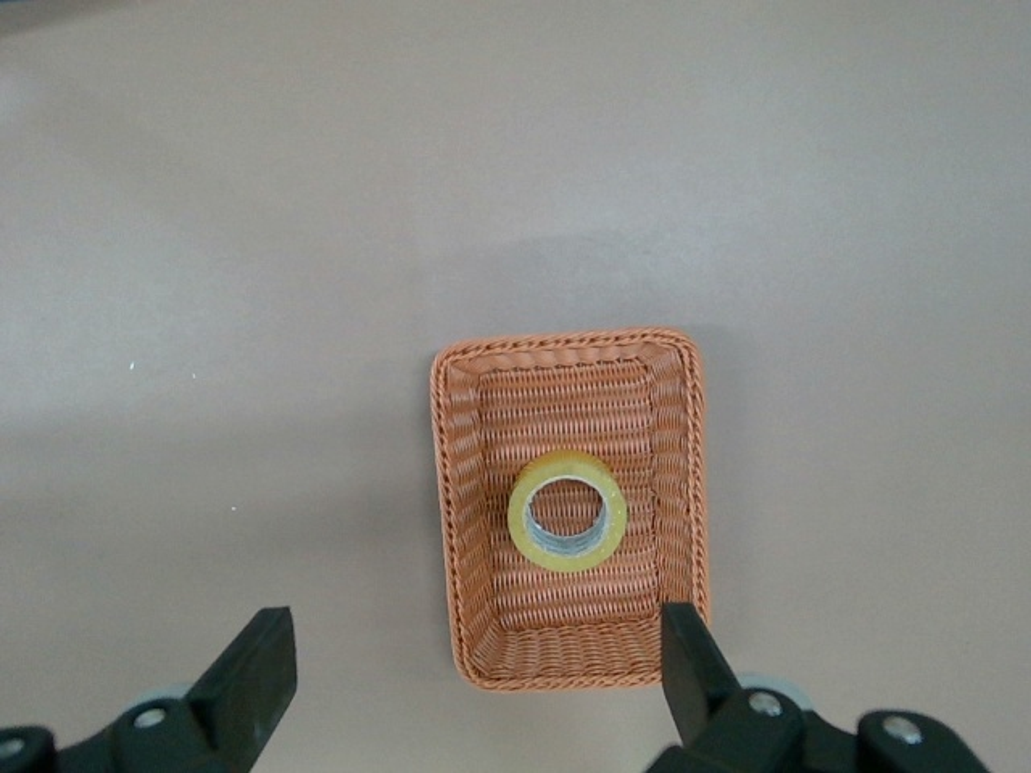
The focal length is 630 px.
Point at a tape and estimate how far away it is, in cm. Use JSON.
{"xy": [553, 551], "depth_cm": 60.9}
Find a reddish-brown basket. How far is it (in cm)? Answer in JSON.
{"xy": [614, 395], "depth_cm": 61.6}
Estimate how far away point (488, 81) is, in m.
0.584
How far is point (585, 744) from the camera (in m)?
0.654
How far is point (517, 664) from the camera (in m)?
0.617
